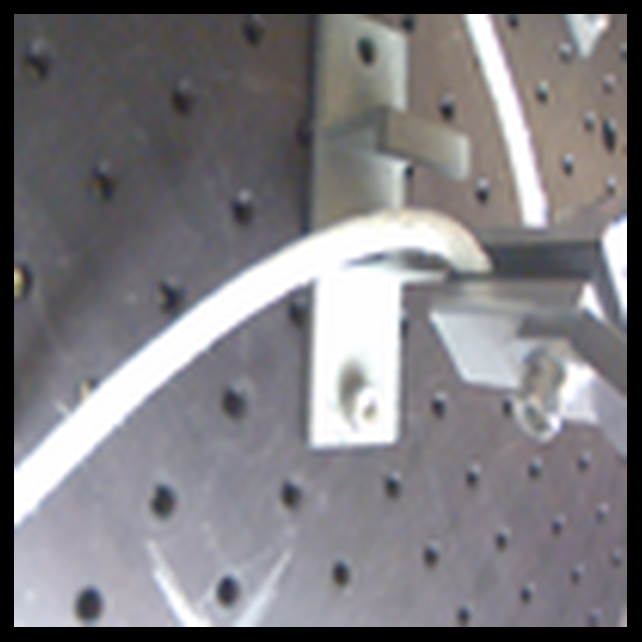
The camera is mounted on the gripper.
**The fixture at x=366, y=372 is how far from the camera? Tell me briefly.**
Its depth is about 17.1cm.

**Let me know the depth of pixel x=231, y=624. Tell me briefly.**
The camera is 15.0cm from pixel x=231, y=624.

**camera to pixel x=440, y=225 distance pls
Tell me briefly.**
The depth is 13.3cm.

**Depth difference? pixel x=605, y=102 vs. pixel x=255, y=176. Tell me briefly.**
My estimate is 10.0cm.

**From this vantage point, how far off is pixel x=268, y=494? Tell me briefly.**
Maybe 15.7cm.

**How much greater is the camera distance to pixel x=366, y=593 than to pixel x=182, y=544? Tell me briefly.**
About 3.2cm further away.

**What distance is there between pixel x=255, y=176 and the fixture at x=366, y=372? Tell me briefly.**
Somewhere around 4.9cm.

